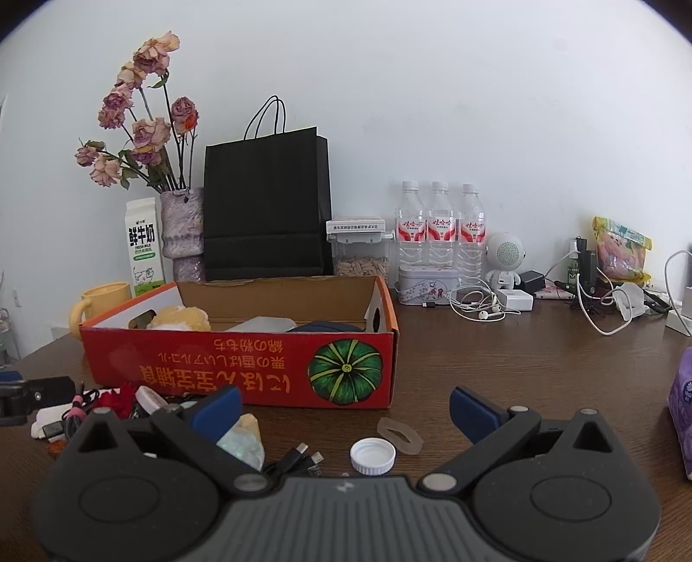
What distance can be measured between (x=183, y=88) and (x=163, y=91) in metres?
0.072

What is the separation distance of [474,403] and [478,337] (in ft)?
1.088

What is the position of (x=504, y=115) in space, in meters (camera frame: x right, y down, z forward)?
(0.349, -0.436, 0.550)

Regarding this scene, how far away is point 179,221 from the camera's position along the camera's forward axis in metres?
0.593

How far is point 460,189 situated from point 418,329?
34.1 centimetres

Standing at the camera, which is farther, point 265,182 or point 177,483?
point 265,182

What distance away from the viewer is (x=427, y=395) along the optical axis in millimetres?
285

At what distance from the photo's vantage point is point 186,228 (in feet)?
1.973

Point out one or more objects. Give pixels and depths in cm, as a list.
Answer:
- milk carton [144, 246]: 57.7 cm
- table [519, 346]: 37.7 cm
- vase [184, 233]: 60.3 cm
- small tin [427, 283]: 55.1 cm
- white round speaker [505, 259]: 58.3 cm
- black paper bag [266, 207]: 57.6 cm

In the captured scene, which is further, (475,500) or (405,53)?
(405,53)

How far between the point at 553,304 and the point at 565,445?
60.4 centimetres

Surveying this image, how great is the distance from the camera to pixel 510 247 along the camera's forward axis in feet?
1.877

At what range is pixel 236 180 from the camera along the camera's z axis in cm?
57.1

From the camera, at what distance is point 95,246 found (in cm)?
78.2

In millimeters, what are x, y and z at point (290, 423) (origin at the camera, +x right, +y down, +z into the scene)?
(-46, 90, 248)

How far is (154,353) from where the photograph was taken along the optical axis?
0.255 meters

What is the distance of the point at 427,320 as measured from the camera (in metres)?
0.487

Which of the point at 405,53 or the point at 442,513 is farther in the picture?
the point at 405,53
